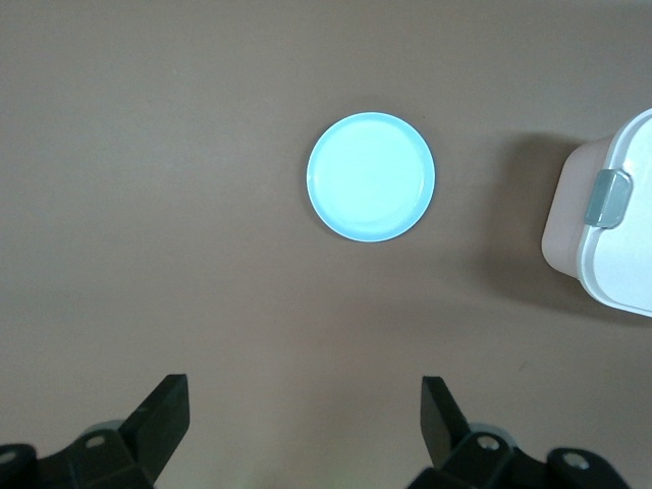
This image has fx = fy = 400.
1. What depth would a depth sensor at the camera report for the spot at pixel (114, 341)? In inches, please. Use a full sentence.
The spot at pixel (114, 341) appears at a camera distance of 24.5 inches.
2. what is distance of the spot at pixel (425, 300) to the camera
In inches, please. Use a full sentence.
The range from the camera to the spot at pixel (425, 300) is 24.4 inches.
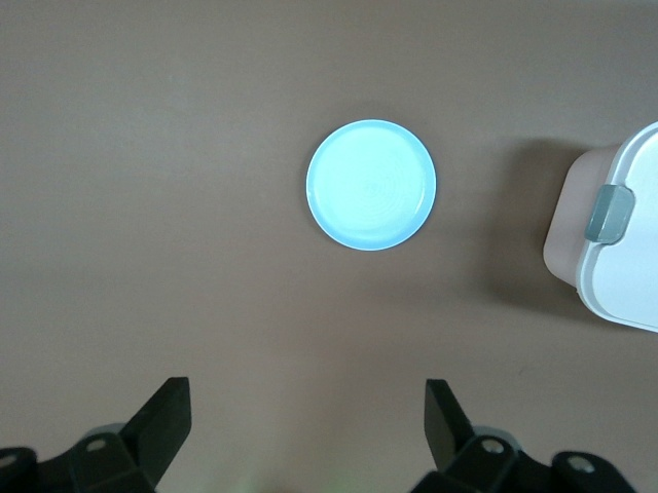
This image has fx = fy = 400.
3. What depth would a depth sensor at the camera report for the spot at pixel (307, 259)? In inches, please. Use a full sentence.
The spot at pixel (307, 259) appears at a camera distance of 24.1 inches.
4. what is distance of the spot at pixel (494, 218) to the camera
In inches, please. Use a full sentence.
The range from the camera to the spot at pixel (494, 218) is 23.7 inches.
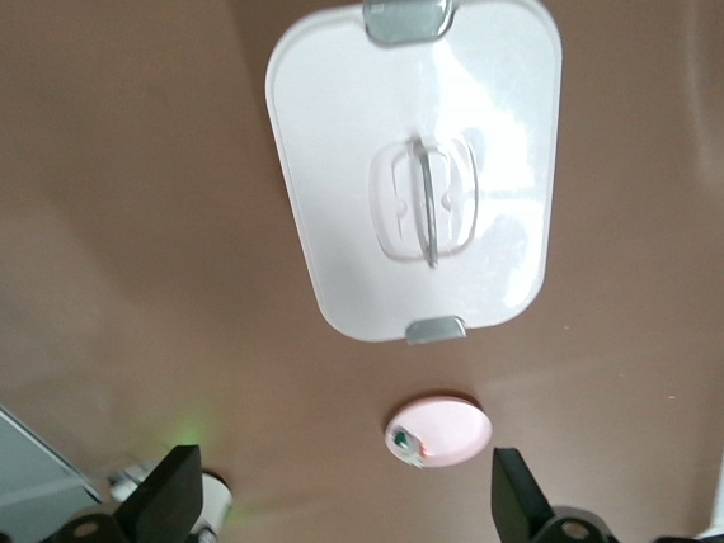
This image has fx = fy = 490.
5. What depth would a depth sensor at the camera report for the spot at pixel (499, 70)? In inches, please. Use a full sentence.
The spot at pixel (499, 70) appears at a camera distance of 15.3 inches.
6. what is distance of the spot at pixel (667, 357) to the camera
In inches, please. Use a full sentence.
The range from the camera to the spot at pixel (667, 357) is 31.4 inches.
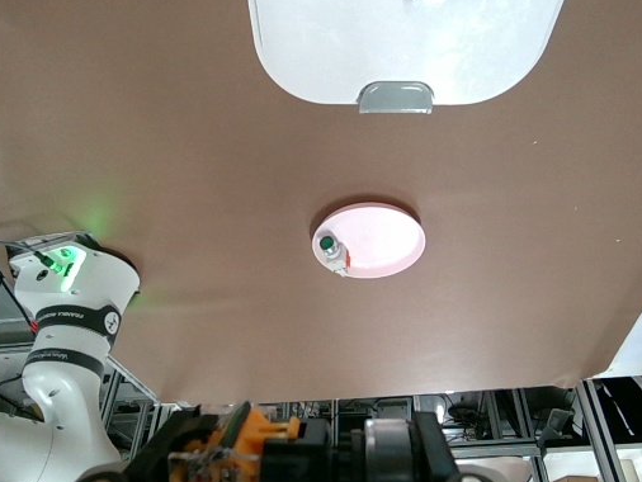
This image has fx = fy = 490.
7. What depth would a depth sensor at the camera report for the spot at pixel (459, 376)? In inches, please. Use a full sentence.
The spot at pixel (459, 376) appears at a camera distance of 49.0 inches.
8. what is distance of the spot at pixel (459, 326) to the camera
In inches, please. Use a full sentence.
The range from the camera to the spot at pixel (459, 326) is 41.4 inches.
